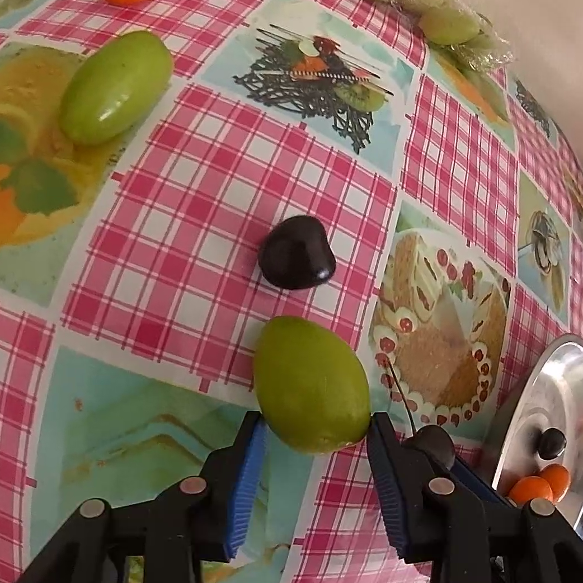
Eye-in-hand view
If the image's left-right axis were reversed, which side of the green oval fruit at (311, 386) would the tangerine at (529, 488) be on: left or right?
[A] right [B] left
[B] left
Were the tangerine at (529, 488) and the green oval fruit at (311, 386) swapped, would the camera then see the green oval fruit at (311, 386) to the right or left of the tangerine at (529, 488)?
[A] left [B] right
[B] right
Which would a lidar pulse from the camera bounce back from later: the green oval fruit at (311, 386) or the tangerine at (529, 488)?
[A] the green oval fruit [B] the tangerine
[B] the tangerine
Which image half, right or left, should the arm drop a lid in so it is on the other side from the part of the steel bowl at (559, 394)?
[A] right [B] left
[B] left
